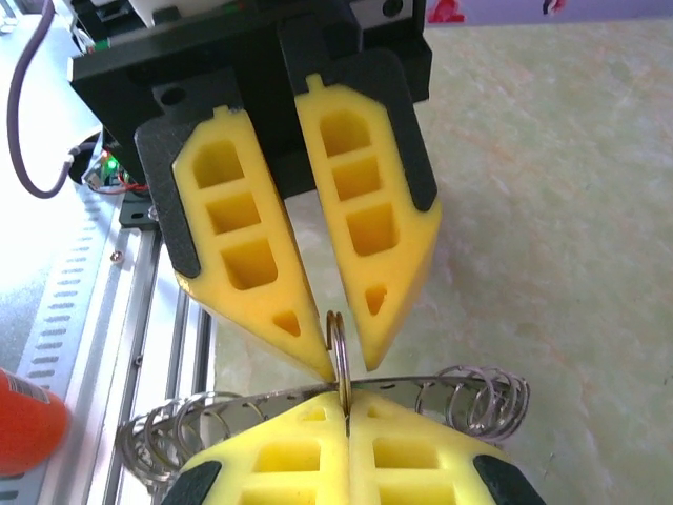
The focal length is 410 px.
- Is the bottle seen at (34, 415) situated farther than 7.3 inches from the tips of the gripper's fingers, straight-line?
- yes
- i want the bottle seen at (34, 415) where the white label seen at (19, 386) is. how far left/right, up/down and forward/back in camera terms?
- left by 0.2 inches / up by 0.7 inches / back by 0.2 inches
